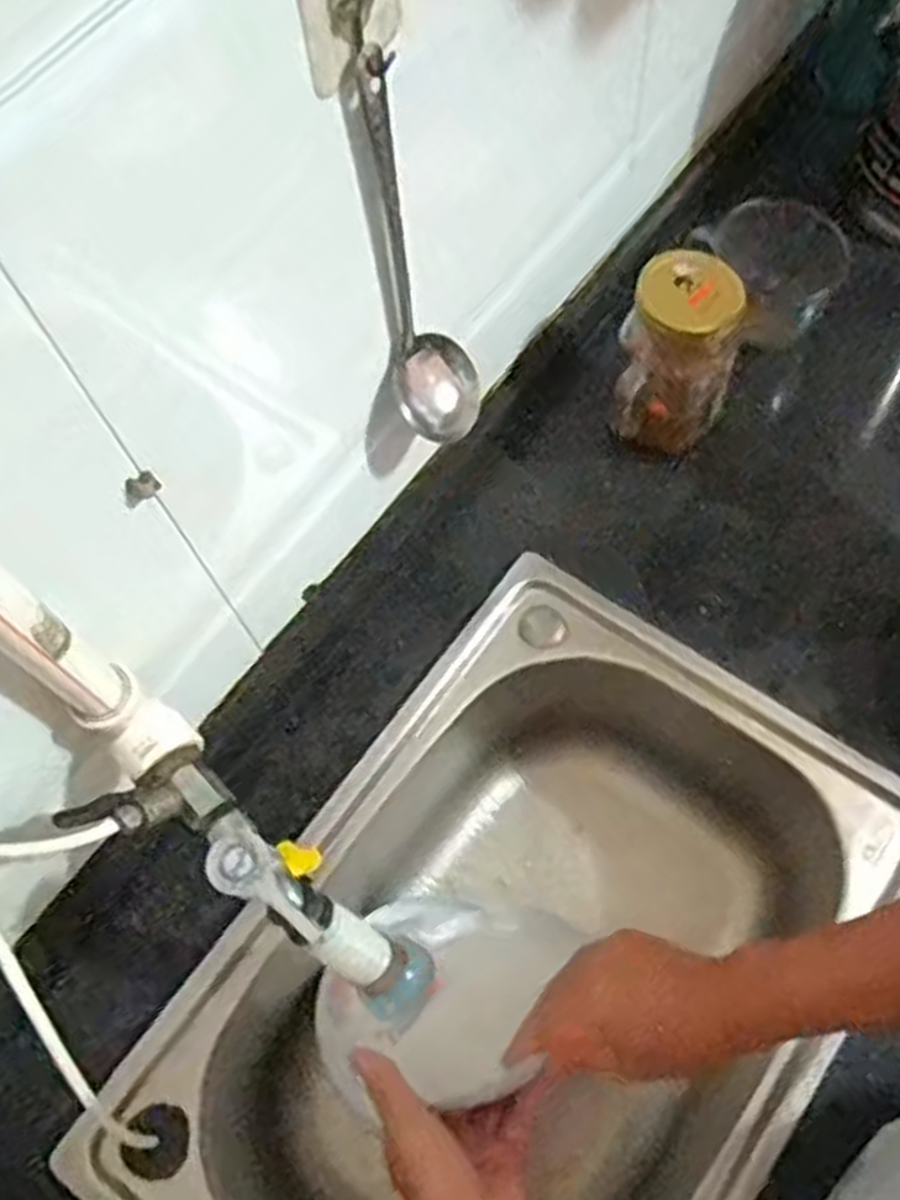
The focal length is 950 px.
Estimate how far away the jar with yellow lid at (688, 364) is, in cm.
67.8
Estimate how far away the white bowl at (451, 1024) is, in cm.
69.5
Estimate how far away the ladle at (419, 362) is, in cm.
48.8
